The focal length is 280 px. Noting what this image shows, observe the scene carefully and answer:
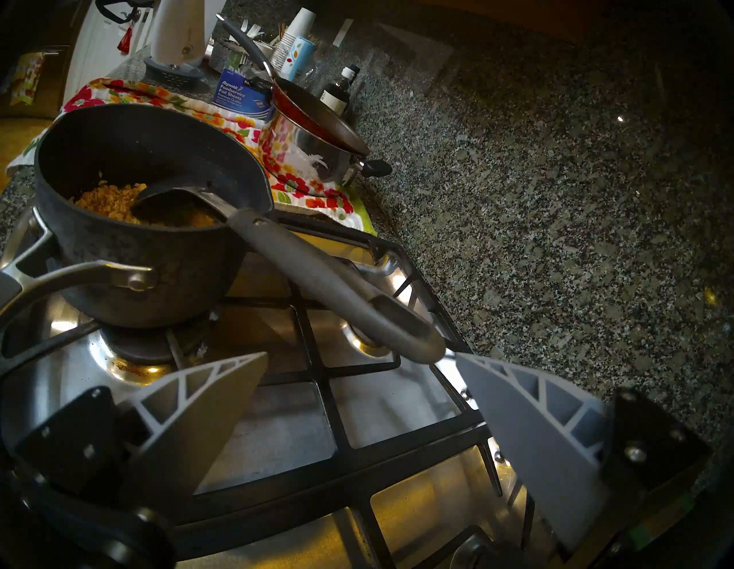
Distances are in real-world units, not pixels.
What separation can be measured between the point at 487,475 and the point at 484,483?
1.2 centimetres

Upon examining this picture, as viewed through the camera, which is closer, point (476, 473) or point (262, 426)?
point (262, 426)

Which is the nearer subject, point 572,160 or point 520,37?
point 572,160

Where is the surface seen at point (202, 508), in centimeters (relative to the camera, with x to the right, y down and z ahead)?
(-8.6, 12.2, 12.5)

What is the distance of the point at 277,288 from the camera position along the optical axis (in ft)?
0.904

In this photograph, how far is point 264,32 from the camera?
1.083 m

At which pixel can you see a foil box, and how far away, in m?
[237, 94], 0.532 m

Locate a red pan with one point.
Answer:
[297,105]

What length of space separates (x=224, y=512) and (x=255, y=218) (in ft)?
0.525

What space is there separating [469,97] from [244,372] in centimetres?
58.6

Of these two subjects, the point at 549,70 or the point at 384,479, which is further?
the point at 549,70

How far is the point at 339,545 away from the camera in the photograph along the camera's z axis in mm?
153

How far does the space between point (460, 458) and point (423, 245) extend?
1.225ft

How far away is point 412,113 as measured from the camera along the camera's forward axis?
58.8 centimetres

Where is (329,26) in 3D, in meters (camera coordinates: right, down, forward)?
(-0.136, -1.054, 0.993)

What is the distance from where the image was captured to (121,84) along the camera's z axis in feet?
1.303

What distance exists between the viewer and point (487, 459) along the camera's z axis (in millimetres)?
259

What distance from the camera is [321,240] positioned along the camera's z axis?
400mm

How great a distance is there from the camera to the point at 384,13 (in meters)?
0.704
